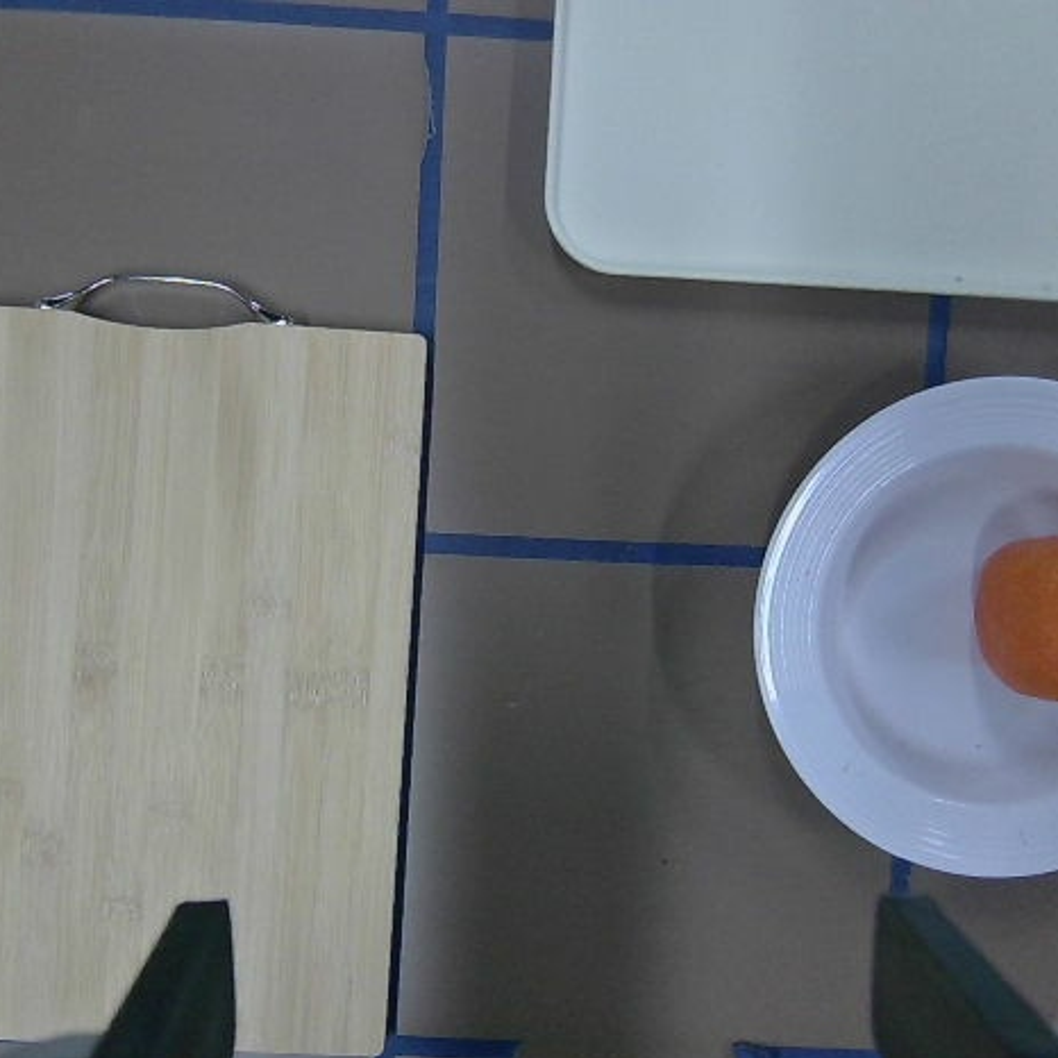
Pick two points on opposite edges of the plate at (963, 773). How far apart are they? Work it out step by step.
Real span ≈ 21.8 cm
Opposite edges: (968, 382), (968, 872)
Span in the image = 872 - 382 = 490 px
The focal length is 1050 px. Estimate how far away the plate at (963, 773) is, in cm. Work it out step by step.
Distance = focal length · real span / span in the image = 1050 · 21.8 / 490 = 46.7 cm
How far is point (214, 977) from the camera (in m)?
0.138
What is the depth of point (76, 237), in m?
0.479
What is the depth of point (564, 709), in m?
0.494
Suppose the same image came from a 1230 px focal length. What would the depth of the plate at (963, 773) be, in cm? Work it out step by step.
Distance = focal length · real span / span in the image = 1230 · 21.8 / 490 = 54.7 cm
